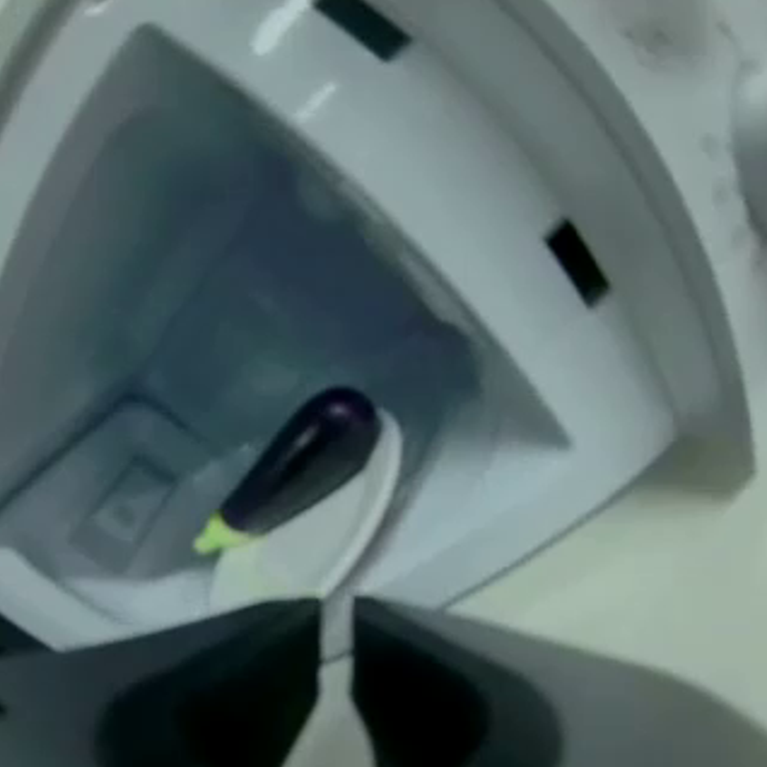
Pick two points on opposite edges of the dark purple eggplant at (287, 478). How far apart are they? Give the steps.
True size ≈ 4.0 cm
Edge pixels: (262, 453), (313, 505)
Apparent size = √((313 - 262)² + (505 - 453)²) = 73 px
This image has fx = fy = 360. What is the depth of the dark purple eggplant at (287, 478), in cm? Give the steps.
Distance from the camera = focal length × true size / apparent size = 360 × 4.0 / 73 = 19.7 cm
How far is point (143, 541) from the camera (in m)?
0.302
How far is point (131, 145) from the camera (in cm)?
9.6
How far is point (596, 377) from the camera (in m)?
0.097
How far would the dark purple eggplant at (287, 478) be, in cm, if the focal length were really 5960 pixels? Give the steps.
Distance from the camera = focal length × true size / apparent size = 5960 × 4.0 / 73 = 326.6 cm
